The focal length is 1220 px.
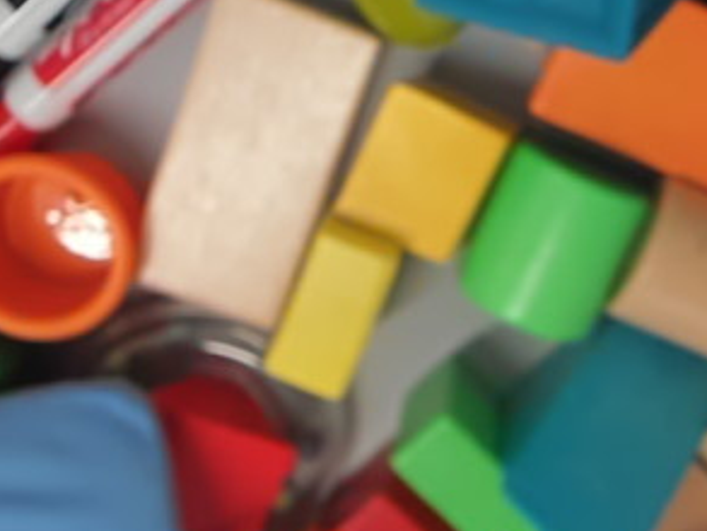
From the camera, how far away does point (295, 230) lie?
34.4cm

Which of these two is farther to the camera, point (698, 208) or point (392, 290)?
point (392, 290)

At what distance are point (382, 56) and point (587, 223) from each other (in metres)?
0.08

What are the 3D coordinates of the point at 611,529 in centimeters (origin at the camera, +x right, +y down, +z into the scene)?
(7.0, 7.2, 33.1)

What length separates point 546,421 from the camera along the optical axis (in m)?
0.33

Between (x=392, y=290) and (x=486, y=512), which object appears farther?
(x=392, y=290)

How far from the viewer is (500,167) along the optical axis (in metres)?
0.34

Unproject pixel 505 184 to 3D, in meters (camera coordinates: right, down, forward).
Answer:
(0.041, -0.022, 0.329)

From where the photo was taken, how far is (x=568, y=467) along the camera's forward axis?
1.090 feet

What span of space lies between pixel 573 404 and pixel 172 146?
5.18 inches

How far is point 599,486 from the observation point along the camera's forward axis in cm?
33.3

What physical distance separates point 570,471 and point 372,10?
13.5 centimetres

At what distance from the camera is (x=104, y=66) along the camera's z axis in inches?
13.57

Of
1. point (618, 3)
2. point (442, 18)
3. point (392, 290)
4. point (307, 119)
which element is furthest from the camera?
point (392, 290)

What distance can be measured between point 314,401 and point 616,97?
131mm

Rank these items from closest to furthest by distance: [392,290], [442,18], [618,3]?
[618,3], [442,18], [392,290]

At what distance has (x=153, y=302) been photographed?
372mm

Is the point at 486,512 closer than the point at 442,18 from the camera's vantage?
No

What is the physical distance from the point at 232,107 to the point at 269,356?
0.07m

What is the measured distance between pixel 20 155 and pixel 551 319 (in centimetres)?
14.8

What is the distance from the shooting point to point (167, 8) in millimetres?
338

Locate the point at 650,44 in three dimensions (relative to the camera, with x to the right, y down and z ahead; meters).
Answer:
(0.079, -0.059, 0.318)

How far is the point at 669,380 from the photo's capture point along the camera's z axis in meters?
0.35
